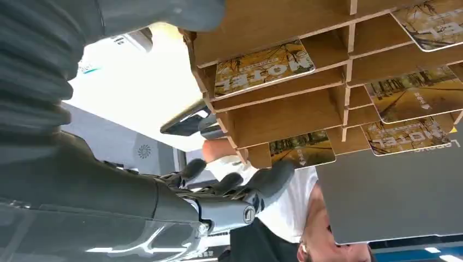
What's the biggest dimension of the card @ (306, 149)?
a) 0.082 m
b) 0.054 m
b)
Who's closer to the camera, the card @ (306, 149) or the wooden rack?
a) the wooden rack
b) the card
a)
